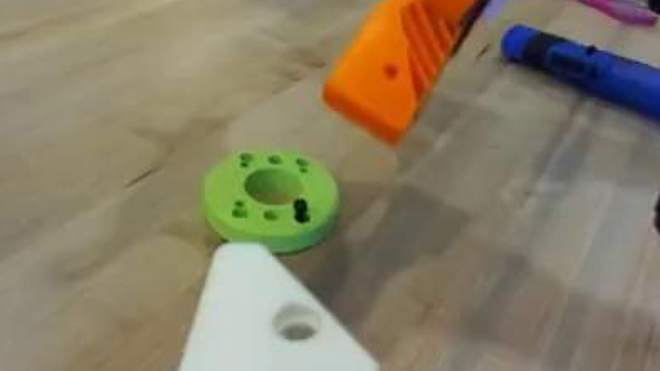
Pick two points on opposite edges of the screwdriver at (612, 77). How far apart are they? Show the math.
Physical size ≈ 4.4 cm
Endpoints: (605, 100), (619, 57)
Size in pixels = √((619 − 605)² + (100 − 57)²) = 45 px
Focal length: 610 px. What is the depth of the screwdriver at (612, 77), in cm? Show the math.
Depth = focal length × physical size / size in pixels = 610 × 4.4 / 45 = 59.6 cm
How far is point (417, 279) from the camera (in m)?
0.390
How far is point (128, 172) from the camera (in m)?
0.419
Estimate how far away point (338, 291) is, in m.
0.371
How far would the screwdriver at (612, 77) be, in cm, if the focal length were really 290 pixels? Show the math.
Depth = focal length × physical size / size in pixels = 290 × 4.4 / 45 = 28.4 cm
